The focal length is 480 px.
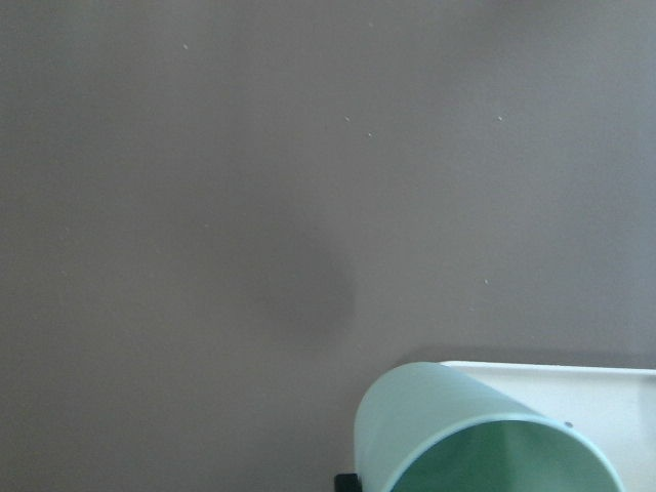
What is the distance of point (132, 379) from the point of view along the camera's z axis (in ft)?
0.907

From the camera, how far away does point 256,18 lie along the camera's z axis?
29.9cm

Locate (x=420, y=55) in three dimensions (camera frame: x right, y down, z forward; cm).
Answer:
(6.0, -12.5, 30.8)

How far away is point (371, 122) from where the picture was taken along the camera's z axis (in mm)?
302

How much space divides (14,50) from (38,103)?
1.38 inches

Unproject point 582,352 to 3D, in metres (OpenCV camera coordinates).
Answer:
(0.163, 0.066, 0.306)

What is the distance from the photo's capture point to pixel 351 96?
30.1 cm

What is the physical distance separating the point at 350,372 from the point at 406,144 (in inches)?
5.79

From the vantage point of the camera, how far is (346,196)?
29.7 cm

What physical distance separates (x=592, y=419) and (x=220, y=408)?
0.763ft

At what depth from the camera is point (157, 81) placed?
0.950 feet

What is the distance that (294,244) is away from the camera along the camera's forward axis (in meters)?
0.292

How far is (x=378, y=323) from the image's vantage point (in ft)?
0.963

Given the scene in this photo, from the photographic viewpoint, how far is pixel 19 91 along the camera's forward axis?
281 millimetres

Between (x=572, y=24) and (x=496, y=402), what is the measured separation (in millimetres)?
261

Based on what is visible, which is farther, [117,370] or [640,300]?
[640,300]

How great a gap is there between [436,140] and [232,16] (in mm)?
150

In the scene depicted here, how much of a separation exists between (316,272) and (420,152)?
101 mm

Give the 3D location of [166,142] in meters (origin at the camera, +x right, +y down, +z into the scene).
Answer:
(-0.098, -0.064, 0.288)

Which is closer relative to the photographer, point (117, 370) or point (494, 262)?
point (117, 370)

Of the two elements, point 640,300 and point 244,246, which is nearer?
point 244,246
